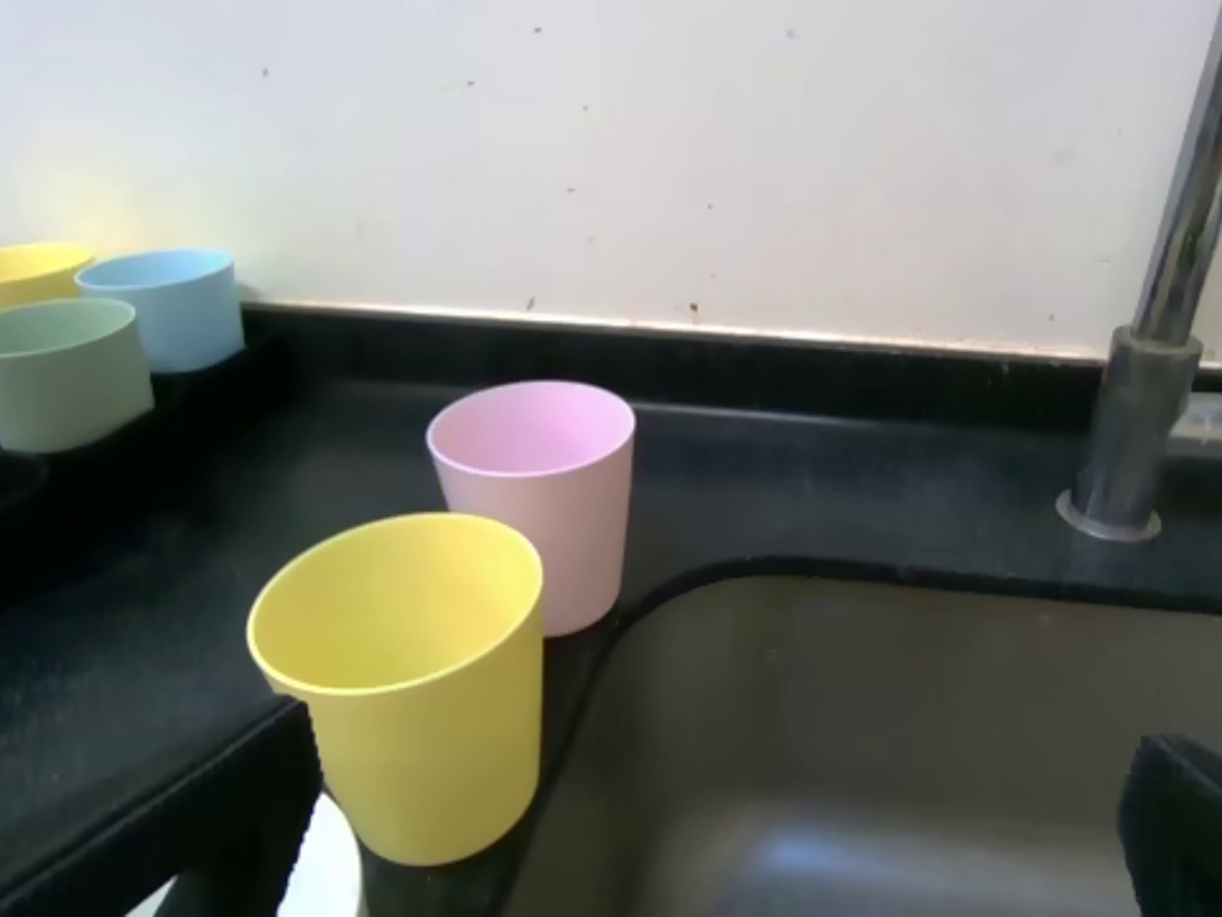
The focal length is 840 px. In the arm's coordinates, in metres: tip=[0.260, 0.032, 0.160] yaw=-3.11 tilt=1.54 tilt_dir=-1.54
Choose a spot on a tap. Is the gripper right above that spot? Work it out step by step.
Tap: at (1172, 281)
Where the gripper would land: below the picture
Error right in the picture ≈ 0.184 m
Error up in the picture ≈ 0.279 m
Picture right, in the arm's axes = (cos(yaw), sin(yaw)) = (cos(-3.11), sin(-3.11)) = (-1.000, -0.032)
Picture up, in the arm's axes = (-sin(yaw), cos(yaw)) = (0.032, -1.000)
Move = error right × picture right + error up × picture up = 0.184 × (-1.000, -0.032) + 0.279 × (0.032, -1.000) = (-0.175, -0.285) m
Goal = tip + move = (0.260, 0.032) + (-0.175, -0.285) = (0.085, -0.253) m
Length of the move = √((-0.175)² + (-0.285)²) = 0.334 m
Lined up (within 0.02 m)? 0.334 ≥ 0.02, so no
